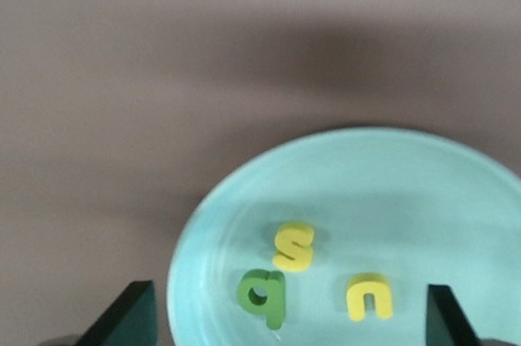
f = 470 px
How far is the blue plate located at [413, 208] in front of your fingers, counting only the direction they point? That'd be 6.3 cm.
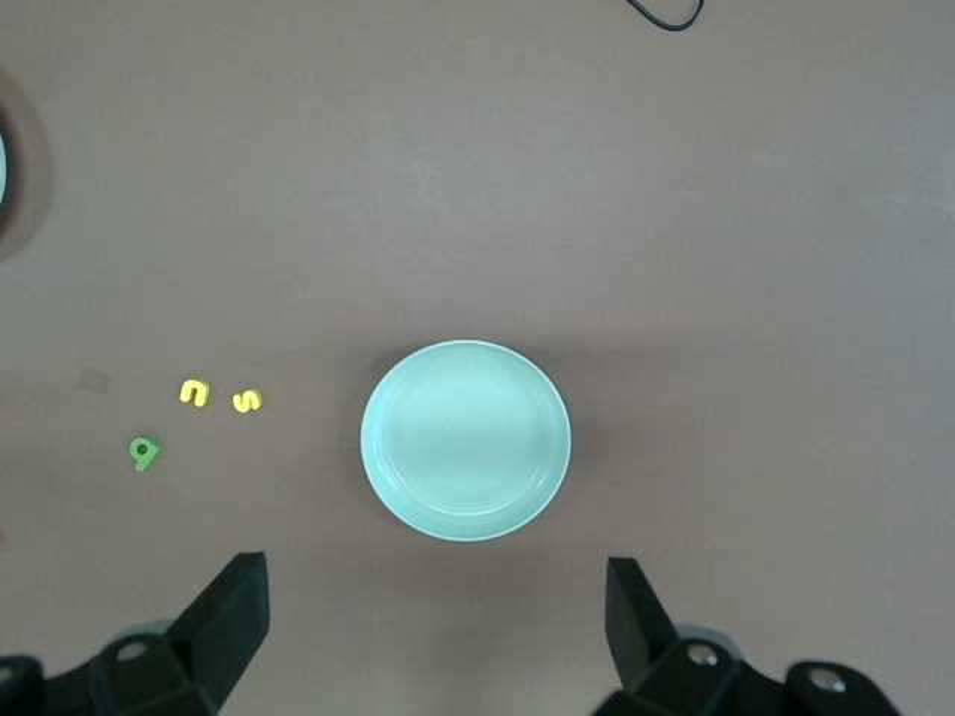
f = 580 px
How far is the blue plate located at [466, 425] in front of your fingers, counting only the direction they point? That'd be 39.8 cm.
